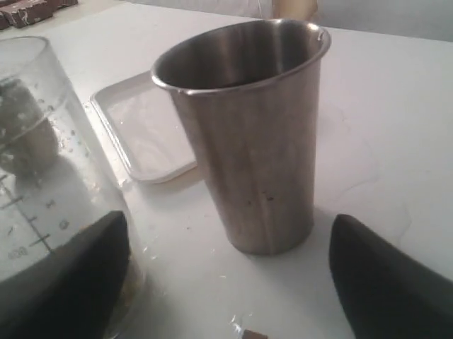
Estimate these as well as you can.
The gripper's vertical error to the steel tumbler at (248, 141), expressed in its own frame, is 2.7 centimeters up.
Measured sideways from the fingers, the position of the steel tumbler at (248, 141) is 0.8 centimeters right.
Projected onto the approach axis, the distance from the fingertips to the steel tumbler at (248, 141) comes to 4.1 centimeters.
